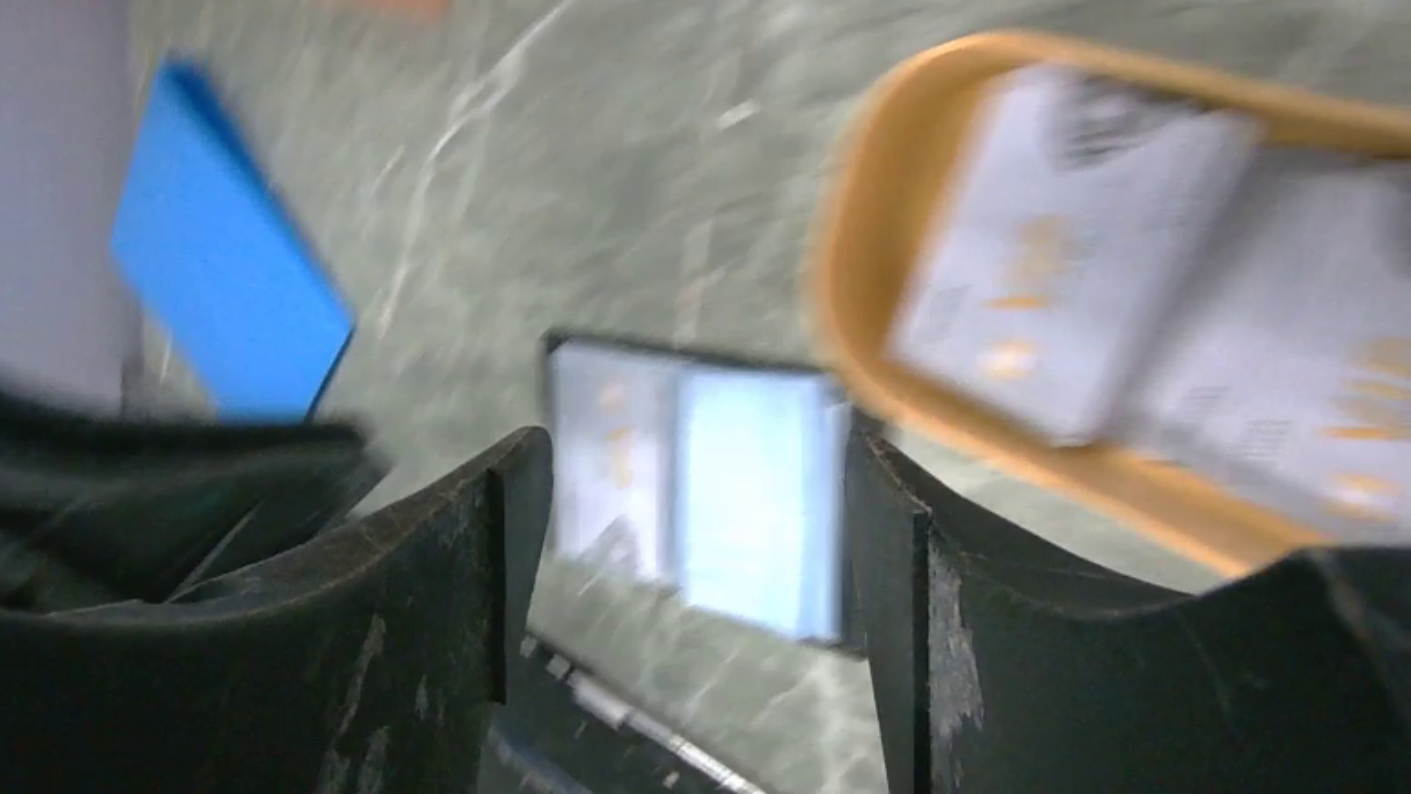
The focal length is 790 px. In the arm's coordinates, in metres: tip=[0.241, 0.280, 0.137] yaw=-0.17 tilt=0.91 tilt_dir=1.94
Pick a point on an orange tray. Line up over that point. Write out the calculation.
Orange tray: at (849, 268)
Where the gripper would land: (886, 386)
Gap right in the image: about -0.016 m
Gap up in the image: about 0.033 m
Image right, in the arm's axes = (cos(yaw), sin(yaw)) = (cos(-0.17), sin(-0.17)) = (0.986, -0.169)
Image up, in the arm's axes = (-sin(yaw), cos(yaw)) = (0.169, 0.986)
Move = gap right * image right + gap up * image up = -0.016 * (0.986, -0.169) + 0.033 * (0.169, 0.986) = (-0.010, 0.035) m
Target = tip + move = (0.241, 0.280) + (-0.010, 0.035) = (0.231, 0.315) m
Length of the move = sqrt((-0.010)^2 + 0.035^2) = 0.036 m
Lined up to begin with (within 0.02 m)? 0.036 >= 0.02, so no
